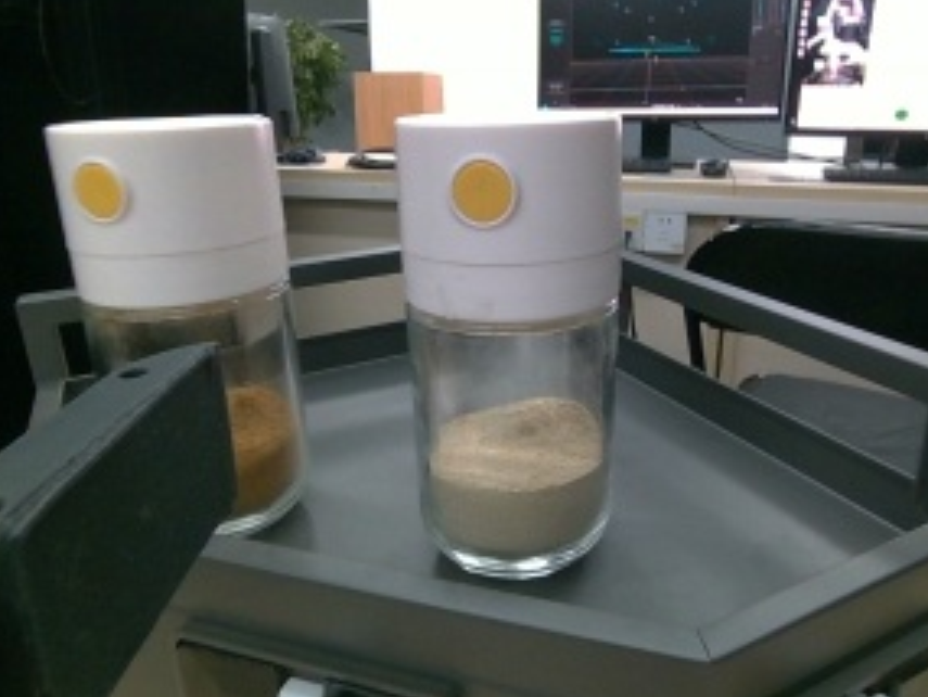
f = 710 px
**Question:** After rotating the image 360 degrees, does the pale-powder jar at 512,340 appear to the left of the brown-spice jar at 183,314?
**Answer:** No

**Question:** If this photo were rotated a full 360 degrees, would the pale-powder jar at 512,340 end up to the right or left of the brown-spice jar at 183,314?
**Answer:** Right

